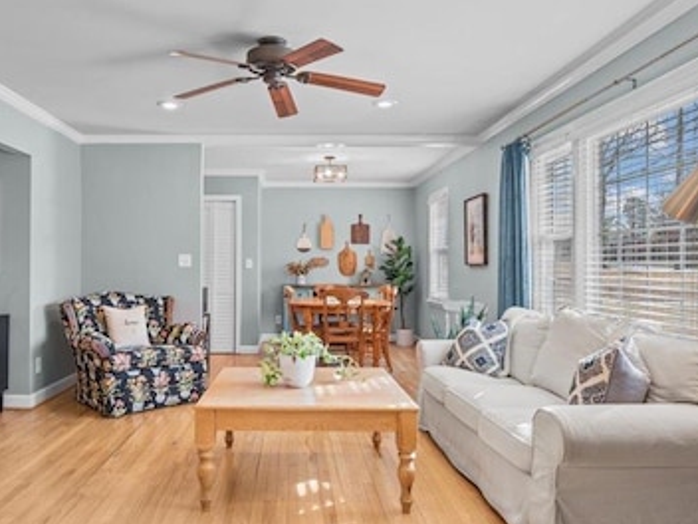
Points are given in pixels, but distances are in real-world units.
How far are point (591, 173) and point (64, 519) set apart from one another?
11.9 feet

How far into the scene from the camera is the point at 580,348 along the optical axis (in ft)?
11.8

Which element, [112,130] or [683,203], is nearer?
[683,203]

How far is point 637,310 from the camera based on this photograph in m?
3.70

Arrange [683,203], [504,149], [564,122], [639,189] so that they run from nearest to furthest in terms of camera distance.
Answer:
[683,203]
[639,189]
[564,122]
[504,149]

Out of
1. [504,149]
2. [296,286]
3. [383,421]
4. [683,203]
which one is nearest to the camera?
[683,203]

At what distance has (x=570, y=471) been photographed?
250 centimetres

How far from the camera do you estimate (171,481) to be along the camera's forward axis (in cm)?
338

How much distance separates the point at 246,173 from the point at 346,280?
2.25 m

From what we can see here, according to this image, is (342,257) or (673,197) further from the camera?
(342,257)

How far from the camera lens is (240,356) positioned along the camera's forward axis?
8355 mm

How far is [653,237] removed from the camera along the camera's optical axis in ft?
11.6

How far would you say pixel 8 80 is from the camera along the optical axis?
4107mm

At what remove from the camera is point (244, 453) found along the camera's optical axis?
13.0ft

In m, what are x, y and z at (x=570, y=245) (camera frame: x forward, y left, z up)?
(4.53, -1.50, 0.12)

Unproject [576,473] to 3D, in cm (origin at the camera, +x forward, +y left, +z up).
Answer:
(250, -85, -80)

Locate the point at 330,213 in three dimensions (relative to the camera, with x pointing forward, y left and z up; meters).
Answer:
(9.53, 0.31, 0.74)

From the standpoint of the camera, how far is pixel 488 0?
3123 millimetres

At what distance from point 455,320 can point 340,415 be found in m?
4.19

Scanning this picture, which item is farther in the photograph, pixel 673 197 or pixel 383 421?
pixel 383 421

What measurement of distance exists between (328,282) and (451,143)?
3745 millimetres

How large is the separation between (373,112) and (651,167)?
2.29 metres

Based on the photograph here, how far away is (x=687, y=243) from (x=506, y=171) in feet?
6.91
